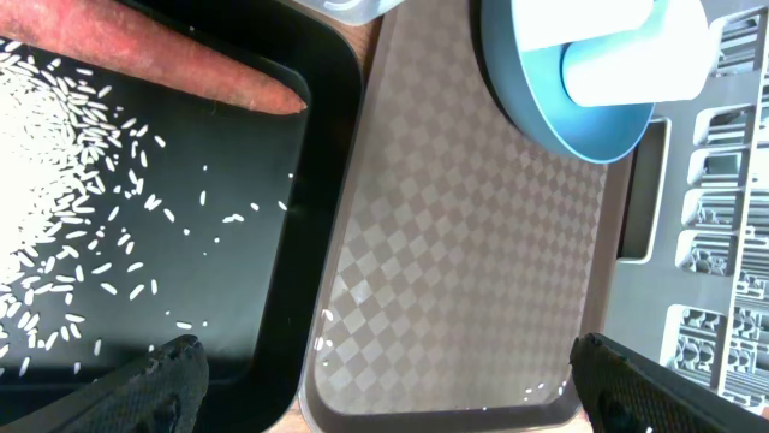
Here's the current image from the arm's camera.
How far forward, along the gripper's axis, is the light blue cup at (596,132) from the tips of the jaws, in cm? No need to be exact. 26 centimeters along the approach axis.
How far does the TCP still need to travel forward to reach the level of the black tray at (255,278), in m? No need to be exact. Something like 0.09 meters.
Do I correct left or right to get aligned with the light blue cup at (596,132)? Easy: right.
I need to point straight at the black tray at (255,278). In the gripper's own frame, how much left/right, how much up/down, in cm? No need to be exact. It's 7 centimeters left and 4 centimeters down in the gripper's frame.
